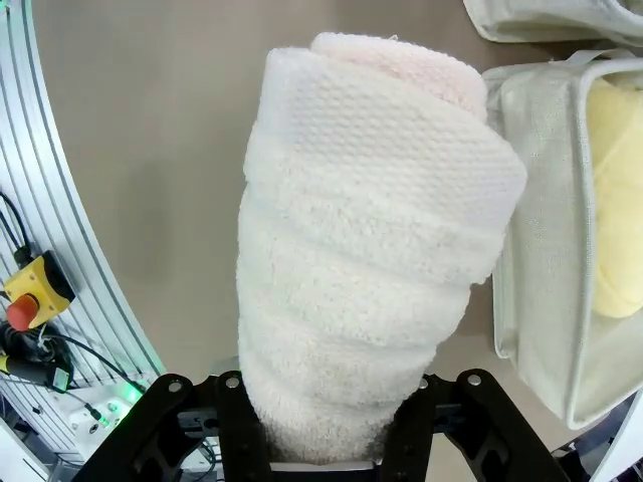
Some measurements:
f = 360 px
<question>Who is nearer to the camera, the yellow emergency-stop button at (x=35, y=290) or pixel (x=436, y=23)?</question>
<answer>pixel (x=436, y=23)</answer>
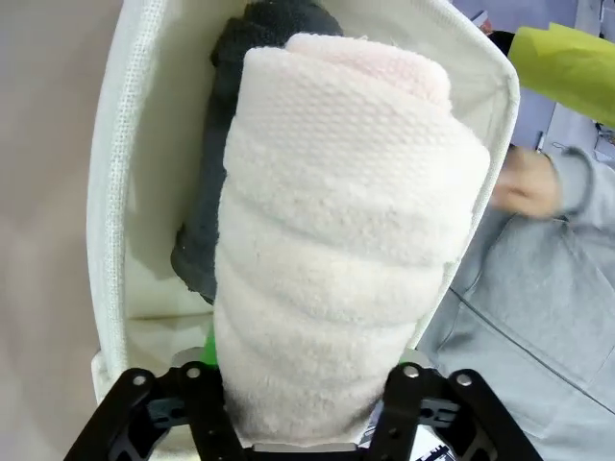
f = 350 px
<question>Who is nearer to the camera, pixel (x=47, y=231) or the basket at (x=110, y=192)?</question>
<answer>the basket at (x=110, y=192)</answer>
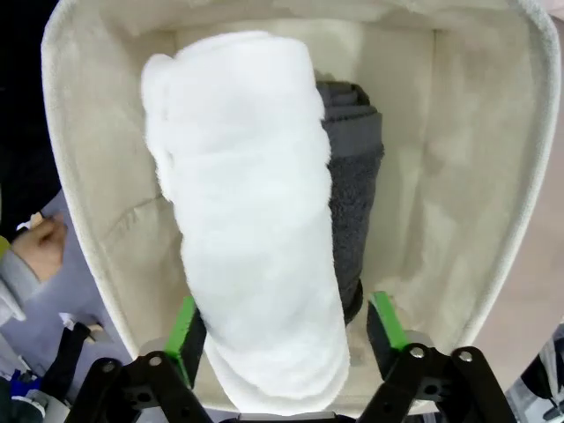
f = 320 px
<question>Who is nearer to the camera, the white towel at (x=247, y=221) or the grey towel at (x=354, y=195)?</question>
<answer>the white towel</answer>
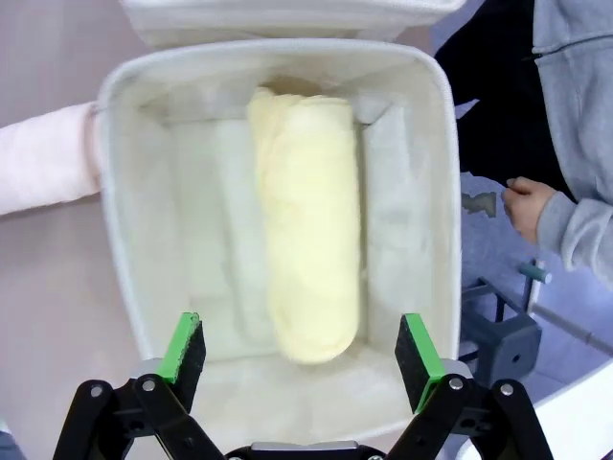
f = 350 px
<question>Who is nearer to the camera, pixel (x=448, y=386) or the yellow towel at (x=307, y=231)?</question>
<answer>pixel (x=448, y=386)</answer>
